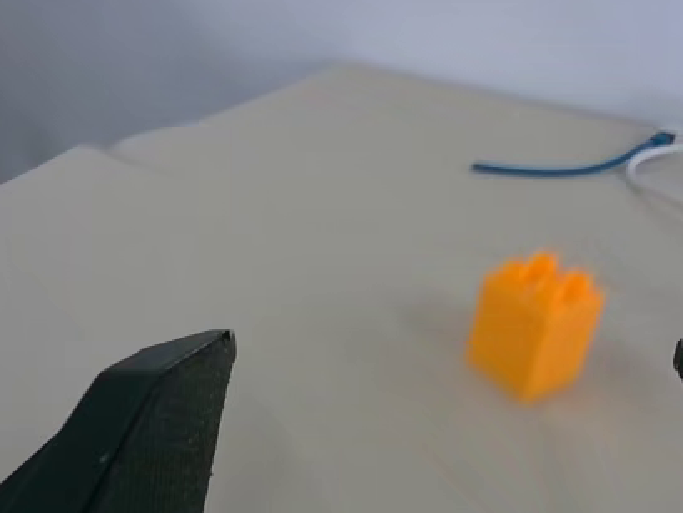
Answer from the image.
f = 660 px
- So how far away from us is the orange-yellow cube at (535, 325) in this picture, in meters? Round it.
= 0.22
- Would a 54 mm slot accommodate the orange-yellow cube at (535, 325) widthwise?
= Yes
